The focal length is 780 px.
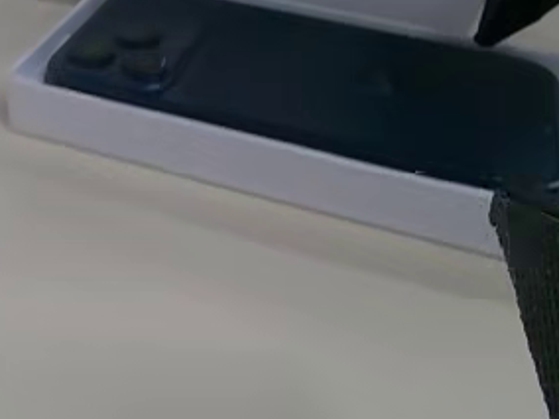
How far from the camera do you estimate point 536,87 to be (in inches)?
10.99

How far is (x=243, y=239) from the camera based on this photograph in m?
0.225

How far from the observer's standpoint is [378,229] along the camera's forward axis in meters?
0.237

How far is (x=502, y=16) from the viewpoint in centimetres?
27.7

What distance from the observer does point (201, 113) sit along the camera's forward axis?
239 millimetres

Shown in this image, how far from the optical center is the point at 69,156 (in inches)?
9.54

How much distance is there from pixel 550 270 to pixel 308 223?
0.459 feet

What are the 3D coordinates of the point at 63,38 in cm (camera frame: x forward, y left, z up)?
(25.9, 7.5, 6.0)

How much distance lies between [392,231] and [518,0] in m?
0.100

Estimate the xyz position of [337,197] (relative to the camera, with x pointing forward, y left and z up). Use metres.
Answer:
(0.236, -0.017, 0.004)

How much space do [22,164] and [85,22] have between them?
63 mm

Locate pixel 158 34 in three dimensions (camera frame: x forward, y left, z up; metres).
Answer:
(0.263, 0.042, 0.061)

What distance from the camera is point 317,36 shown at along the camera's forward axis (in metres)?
0.288

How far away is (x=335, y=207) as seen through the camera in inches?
9.33

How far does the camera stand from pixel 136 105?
243 millimetres
